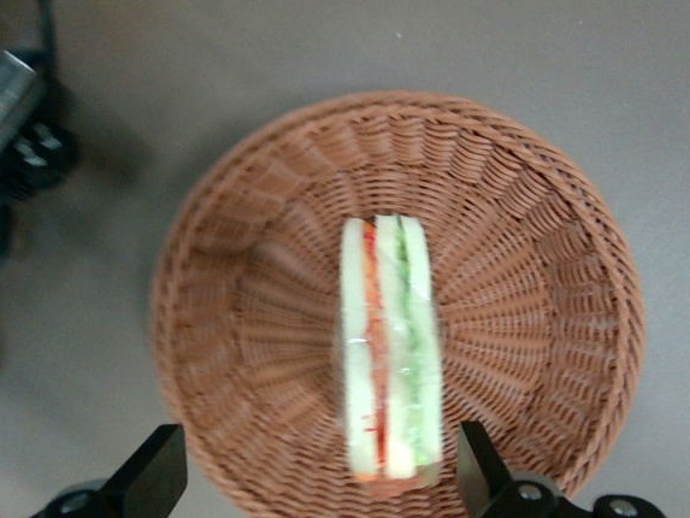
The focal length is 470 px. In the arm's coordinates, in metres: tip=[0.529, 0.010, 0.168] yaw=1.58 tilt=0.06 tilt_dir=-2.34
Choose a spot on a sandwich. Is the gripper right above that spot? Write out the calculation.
Sandwich: pixel (388, 349)
Where the gripper would land: (364, 366)
Offset right in the picture: about 0.011 m
Offset up in the picture: about 0.006 m
Picture right, in the arm's axes = (cos(yaw), sin(yaw)) = (cos(1.58), sin(1.58)) = (-0.009, 1.000)
Picture up, in the arm's axes = (-sin(yaw), cos(yaw)) = (-1.000, -0.009)
Move = offset right * picture right + offset up * picture up = 0.011 * (-0.009, 1.000) + 0.006 * (-1.000, -0.009) = (-0.006, 0.011) m
Target = tip + move = (0.529, 0.010) + (-0.006, 0.011) = (0.523, 0.021) m
Distance to move = sqrt((-0.006)^2 + 0.011^2) = 0.013 m
Lined up (within 0.02 m)? 0.013 < 0.02, so yes
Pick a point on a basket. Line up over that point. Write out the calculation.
Basket: pixel (537, 258)
Where the gripper would land: (364, 366)
Offset right in the picture: about 0.106 m
Offset up in the picture: about 0.045 m
Picture right, in the arm's axes = (cos(yaw), sin(yaw)) = (cos(1.58), sin(1.58)) = (-0.009, 1.000)
Picture up, in the arm's axes = (-sin(yaw), cos(yaw)) = (-1.000, -0.009)
Move = offset right * picture right + offset up * picture up = 0.106 * (-0.009, 1.000) + 0.045 * (-1.000, -0.009) = (-0.046, 0.106) m
Target = tip + move = (0.529, 0.010) + (-0.046, 0.106) = (0.483, 0.116) m
Distance to move = sqrt((-0.046)^2 + 0.106^2) = 0.116 m
Already lined up (within 0.02 m)? 0.116 >= 0.02, so no
